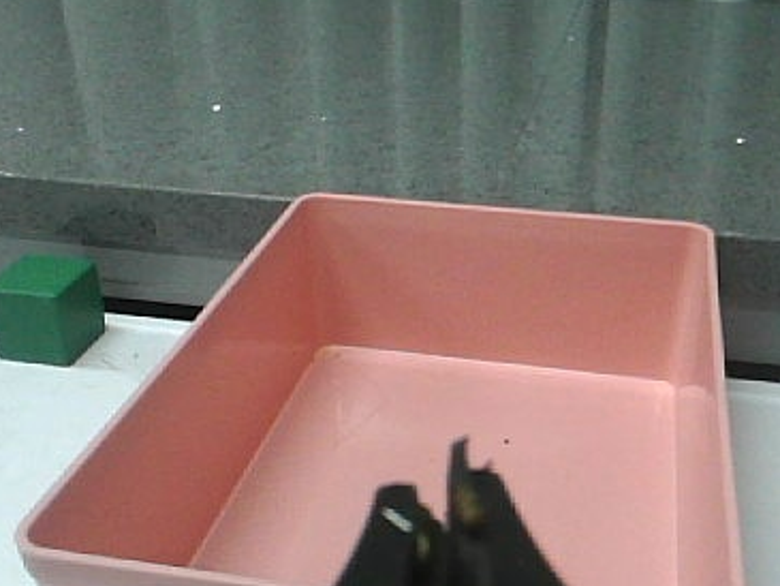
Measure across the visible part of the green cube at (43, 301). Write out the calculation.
Actual span ≈ 6.5 cm
Opposite edges: (43, 257), (43, 362)
Span in pixels = 362 − 257 = 105 px
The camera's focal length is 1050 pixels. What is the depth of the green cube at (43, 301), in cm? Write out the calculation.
Depth = focal length × actual span / span in pixels = 1050 × 6.5 / 105 = 65.0 cm
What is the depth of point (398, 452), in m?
0.555
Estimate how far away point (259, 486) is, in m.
0.528
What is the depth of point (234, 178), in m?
0.665
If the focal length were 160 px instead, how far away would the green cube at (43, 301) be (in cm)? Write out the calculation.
Depth = focal length × actual span / span in pixels = 160 × 6.5 / 105 = 9.9 cm
